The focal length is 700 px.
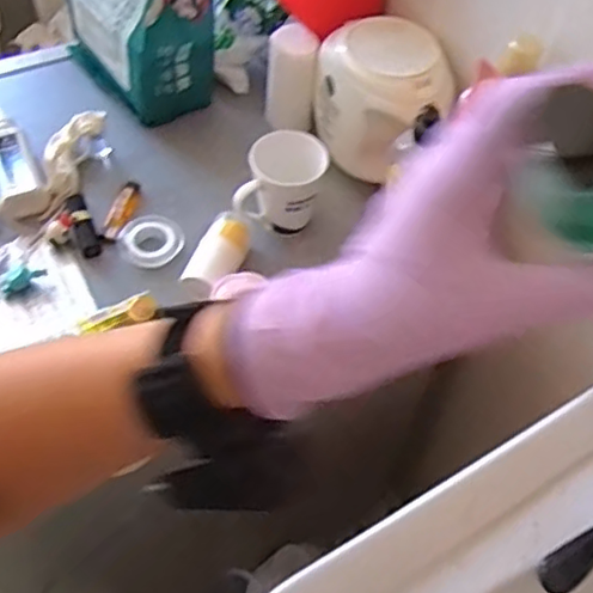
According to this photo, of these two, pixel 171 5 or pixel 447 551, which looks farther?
pixel 171 5

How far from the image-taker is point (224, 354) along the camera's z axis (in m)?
0.30

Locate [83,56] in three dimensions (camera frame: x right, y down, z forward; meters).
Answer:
(-0.299, -0.339, 0.964)

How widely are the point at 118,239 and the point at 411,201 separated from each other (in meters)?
0.57

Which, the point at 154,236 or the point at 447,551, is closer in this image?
the point at 447,551

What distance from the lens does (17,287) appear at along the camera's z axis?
74.8cm

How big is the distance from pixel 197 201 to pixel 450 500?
43.9 centimetres

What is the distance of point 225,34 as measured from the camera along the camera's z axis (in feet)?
2.96

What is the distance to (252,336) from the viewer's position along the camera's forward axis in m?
0.29

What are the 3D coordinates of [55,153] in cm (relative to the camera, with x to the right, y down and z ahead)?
(-28.8, -17.4, 84.1)

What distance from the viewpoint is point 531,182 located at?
243 millimetres

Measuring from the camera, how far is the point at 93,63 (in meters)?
0.95

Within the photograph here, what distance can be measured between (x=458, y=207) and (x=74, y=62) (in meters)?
0.85

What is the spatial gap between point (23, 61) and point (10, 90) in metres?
0.05

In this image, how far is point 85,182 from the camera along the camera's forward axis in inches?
32.94

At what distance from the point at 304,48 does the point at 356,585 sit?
0.57m

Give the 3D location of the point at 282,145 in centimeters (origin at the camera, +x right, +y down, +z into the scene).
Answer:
(-1.5, -16.9, 76.3)

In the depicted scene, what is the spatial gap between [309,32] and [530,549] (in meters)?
0.60

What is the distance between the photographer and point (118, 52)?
83.2 cm

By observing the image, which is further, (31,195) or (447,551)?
(31,195)

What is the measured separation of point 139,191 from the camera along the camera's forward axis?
0.83 m
